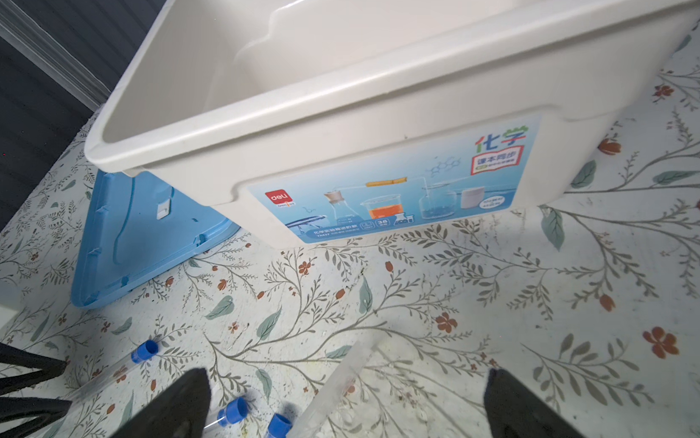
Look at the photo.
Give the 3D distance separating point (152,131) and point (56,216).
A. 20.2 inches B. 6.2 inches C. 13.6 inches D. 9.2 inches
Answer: A
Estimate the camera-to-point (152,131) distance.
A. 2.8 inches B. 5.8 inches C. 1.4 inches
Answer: B
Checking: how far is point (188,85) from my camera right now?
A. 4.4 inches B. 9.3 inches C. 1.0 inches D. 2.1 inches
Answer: B
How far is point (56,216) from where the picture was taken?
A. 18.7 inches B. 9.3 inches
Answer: A
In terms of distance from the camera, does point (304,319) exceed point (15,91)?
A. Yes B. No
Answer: B
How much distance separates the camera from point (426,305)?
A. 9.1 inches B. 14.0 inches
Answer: A
